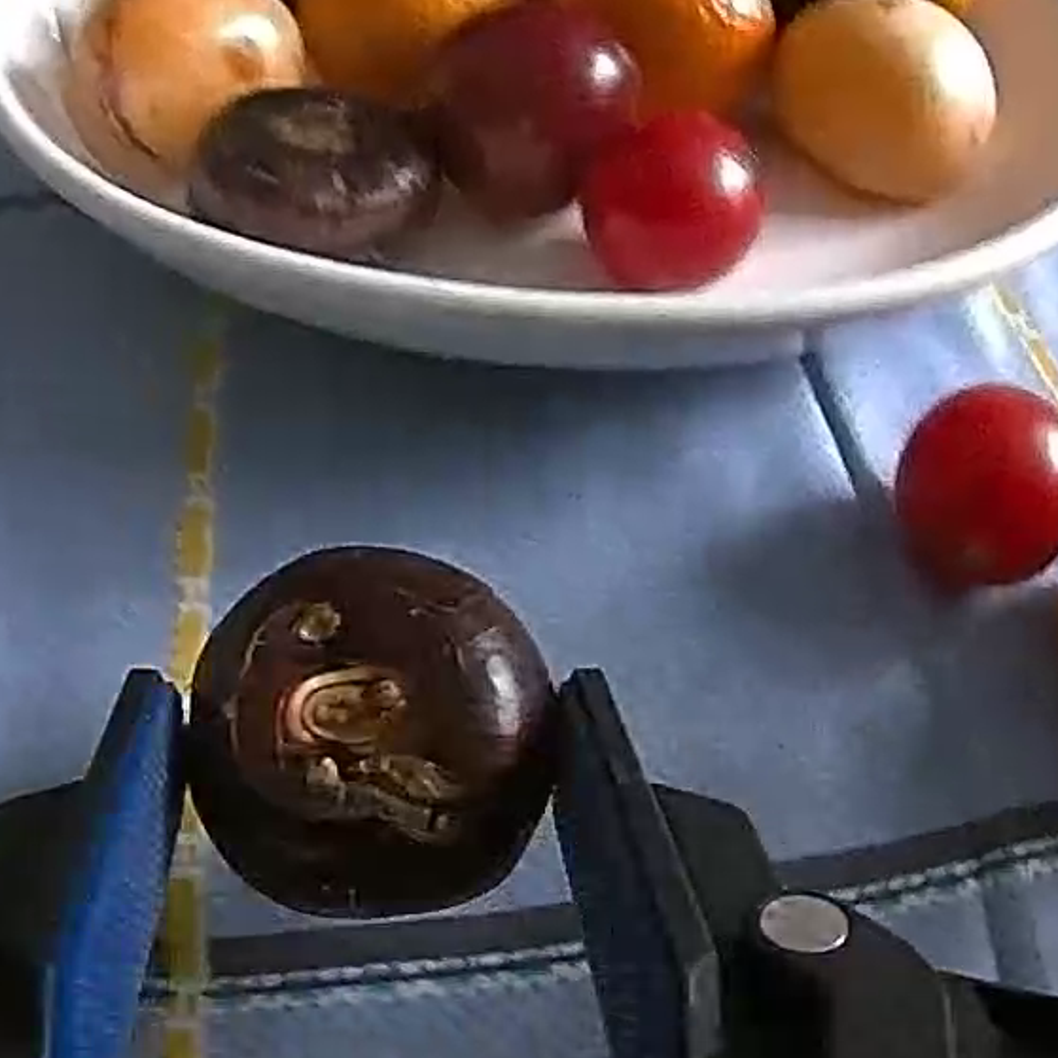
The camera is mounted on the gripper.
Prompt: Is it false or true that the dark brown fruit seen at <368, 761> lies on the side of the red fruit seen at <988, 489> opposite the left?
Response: False.

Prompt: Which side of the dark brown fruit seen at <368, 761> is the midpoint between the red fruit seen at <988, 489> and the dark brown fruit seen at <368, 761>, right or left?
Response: Right.

